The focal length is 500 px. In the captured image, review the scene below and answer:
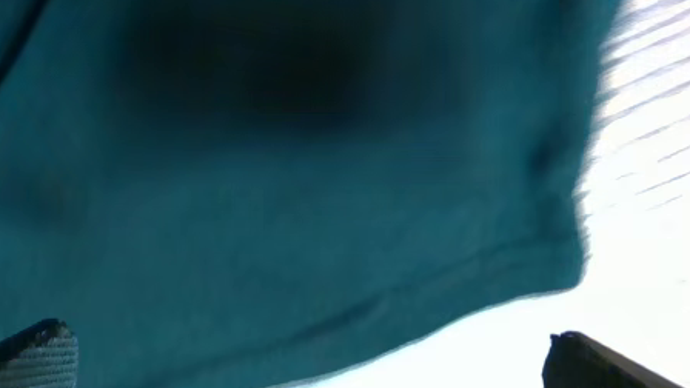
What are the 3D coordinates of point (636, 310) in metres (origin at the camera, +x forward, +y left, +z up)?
(0.153, -0.085, -0.034)

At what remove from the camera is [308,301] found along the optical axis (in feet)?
0.44

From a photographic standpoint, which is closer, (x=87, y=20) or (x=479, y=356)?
(x=87, y=20)

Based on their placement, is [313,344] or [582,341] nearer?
[582,341]

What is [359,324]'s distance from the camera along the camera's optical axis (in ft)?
0.46

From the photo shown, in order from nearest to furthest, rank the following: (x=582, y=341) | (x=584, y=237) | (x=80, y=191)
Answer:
(x=582, y=341)
(x=80, y=191)
(x=584, y=237)

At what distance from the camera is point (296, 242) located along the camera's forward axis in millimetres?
125

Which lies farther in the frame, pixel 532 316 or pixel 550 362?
pixel 532 316

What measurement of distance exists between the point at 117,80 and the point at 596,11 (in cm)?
10.2

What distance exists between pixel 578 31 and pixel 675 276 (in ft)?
0.27

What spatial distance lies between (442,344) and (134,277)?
88mm

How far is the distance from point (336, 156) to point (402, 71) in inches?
0.94

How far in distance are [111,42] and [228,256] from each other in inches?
2.22

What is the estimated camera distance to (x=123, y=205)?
113mm

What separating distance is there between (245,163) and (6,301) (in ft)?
0.23

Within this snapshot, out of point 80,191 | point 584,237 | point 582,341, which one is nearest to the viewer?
point 582,341

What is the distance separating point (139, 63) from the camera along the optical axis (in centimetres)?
9.9

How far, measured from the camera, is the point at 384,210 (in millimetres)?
124

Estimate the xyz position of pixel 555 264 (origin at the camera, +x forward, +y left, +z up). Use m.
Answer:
(0.139, -0.056, -0.019)

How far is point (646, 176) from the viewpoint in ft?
0.43

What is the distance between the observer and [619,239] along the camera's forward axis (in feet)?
0.46

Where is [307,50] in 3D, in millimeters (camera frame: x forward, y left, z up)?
(102, 8, 30)

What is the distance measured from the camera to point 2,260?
0.379 ft
